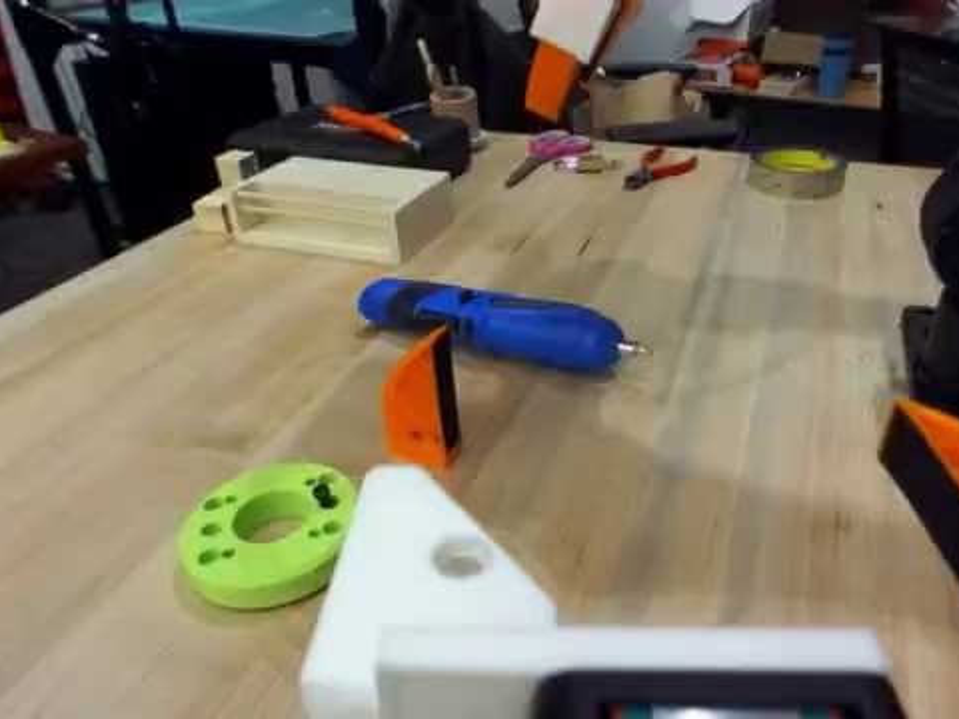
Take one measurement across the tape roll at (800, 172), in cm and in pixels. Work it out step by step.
True size ~ 10.1 cm
Edges: (748, 173), (844, 173)
Size in the image = 844 - 748 = 96 px
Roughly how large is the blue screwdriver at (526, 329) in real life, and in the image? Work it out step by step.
True size ~ 22.0 cm
Edges: (358, 301), (646, 349)
Size in the image = sqrt((646 - 358)**2 + (349 - 301)**2) = 292 px
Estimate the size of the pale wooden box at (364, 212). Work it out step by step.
True size ~ 21.0 cm
Edges: (233, 199), (450, 221)
Size in the image = sqrt((450 - 233)**2 + (221 - 199)**2) = 218 px
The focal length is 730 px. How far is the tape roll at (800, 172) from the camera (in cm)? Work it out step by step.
Distance = focal length * true size / size in the image = 730 * 10.1 / 96 = 76.8 cm
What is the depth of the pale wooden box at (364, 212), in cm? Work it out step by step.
Distance = focal length * true size / size in the image = 730 * 21.0 / 218 = 70.3 cm
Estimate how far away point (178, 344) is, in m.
0.551
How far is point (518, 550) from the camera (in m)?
0.375
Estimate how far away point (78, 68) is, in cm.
223.4
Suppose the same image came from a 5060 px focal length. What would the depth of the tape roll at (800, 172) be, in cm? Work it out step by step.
Distance = focal length * true size / size in the image = 5060 * 10.1 / 96 = 532.4 cm
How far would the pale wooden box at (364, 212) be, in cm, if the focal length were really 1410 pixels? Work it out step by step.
Distance = focal length * true size / size in the image = 1410 * 21.0 / 218 = 135.8 cm
